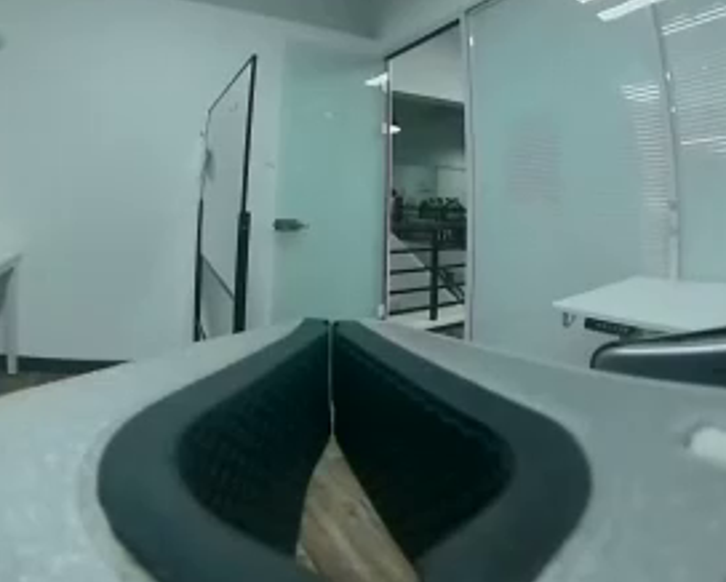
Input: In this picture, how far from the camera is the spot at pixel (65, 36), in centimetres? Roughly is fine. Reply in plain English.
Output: Looking through the camera, the spot at pixel (65, 36) is about 177 centimetres away.
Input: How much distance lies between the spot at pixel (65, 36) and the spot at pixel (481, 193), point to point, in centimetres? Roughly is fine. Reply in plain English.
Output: The vector from the spot at pixel (65, 36) to the spot at pixel (481, 193) has a length of 279 centimetres.
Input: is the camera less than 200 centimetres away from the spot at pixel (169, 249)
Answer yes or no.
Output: No
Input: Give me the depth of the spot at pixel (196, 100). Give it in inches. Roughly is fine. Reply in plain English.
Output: Looking through the camera, the spot at pixel (196, 100) is about 90 inches away.
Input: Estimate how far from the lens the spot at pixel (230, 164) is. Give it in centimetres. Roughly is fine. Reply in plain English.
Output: In this image, the depth of the spot at pixel (230, 164) is roughly 153 centimetres.
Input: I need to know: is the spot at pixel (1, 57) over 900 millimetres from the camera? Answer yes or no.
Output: Yes
